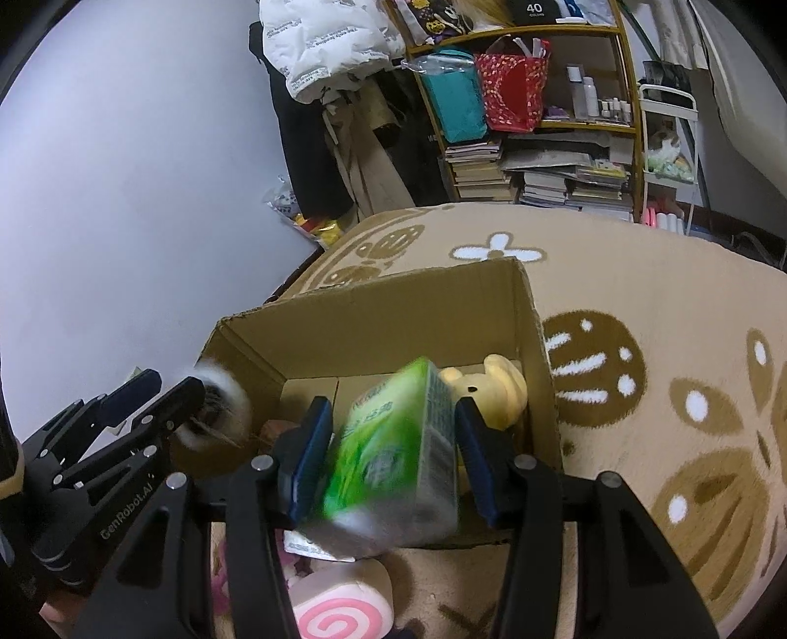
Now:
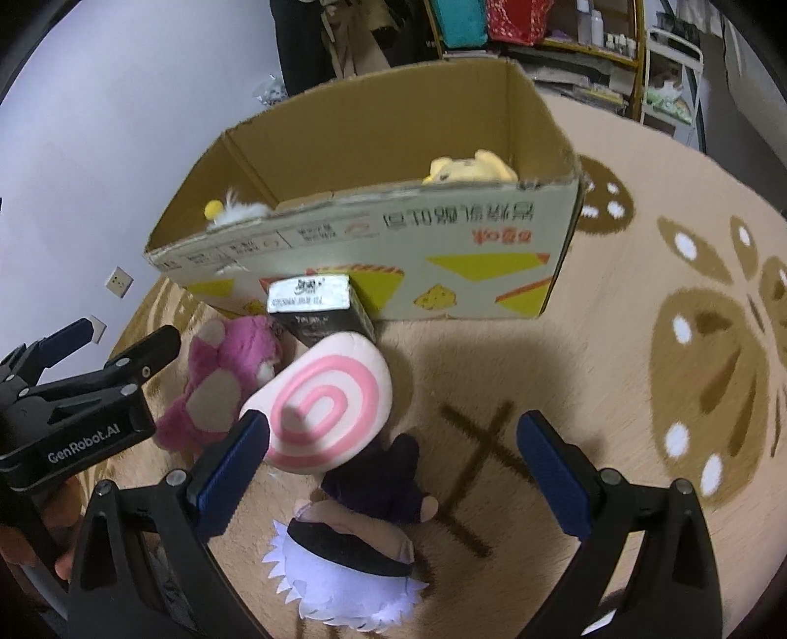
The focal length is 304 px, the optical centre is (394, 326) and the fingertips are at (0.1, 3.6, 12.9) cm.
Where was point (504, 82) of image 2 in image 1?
[509, 283]
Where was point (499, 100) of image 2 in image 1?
[504, 301]
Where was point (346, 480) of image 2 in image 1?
out of view
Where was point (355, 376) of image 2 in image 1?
[363, 610]
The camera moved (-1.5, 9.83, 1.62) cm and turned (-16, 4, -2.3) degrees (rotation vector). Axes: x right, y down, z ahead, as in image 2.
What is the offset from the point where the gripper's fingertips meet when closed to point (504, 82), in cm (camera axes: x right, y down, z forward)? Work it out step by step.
Match in image 1: (509, 283)
Lens distortion: too large to triangulate
Depth by eye ≈ 14.9 cm
Right of the camera ≈ 7.6 cm
Down from the camera ≈ -16.9 cm
Offset = (right, down, depth) − fingertips = (7.6, -16.9, 14.9) − (0.1, 3.6, 12.9) = (7.5, -20.5, 2.0) cm
Would the fingertips close on that exact spot? no
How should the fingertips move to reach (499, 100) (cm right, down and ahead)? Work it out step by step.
Match in image 1: (504, 301)
Lens distortion: too large to triangulate
Depth by eye ≈ 16.3 cm
Right of the camera ≈ 7.5 cm
Down from the camera ≈ -16.2 cm
Offset = (right, down, depth) − fingertips = (7.5, -16.2, 16.3) − (0.1, 3.6, 12.9) = (7.4, -19.8, 3.4) cm
Would the fingertips close on that exact spot? no
